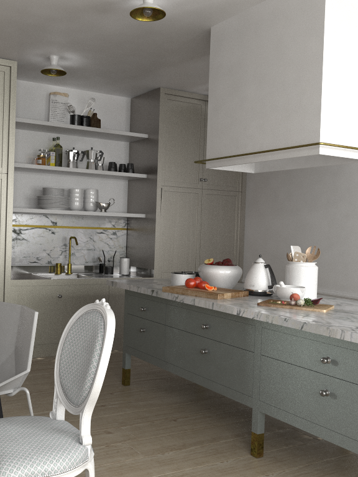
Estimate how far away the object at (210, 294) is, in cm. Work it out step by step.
Opposite edges: (162, 290), (248, 295)
Actual size ≈ 50.0 cm
Apparent size = √((248 − 162)² + (295 − 290)²) = 86 px
Focal length ≈ 550 px
Distance = focal length × actual size ÷ apparent size = 550 × 50.0 ÷ 86 = 319.8 cm
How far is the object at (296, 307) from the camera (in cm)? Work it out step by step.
Opposite edges: (258, 302), (332, 309)
Actual size ≈ 37.4 cm
Apparent size = √((332 − 258)² + (309 − 302)²) = 74 px
Distance = focal length × actual size ÷ apparent size = 550 × 37.4 ÷ 74 = 278.0 cm
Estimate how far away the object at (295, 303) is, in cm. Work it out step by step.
Opposite edges: (265, 302), (312, 302)
Actual size ≈ 23.8 cm
Apparent size = 312 − 265 = 47 px
Distance = focal length × actual size ÷ apparent size = 550 × 23.8 ÷ 47 = 278.5 cm
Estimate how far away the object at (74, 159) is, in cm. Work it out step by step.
Opposite edges: (73, 147), (73, 167)
Actual size ≈ 18.5 cm
Apparent size = 167 − 147 = 20 px
Distance = focal length × actual size ÷ apparent size = 550 × 18.5 ÷ 20 = 508.8 cm
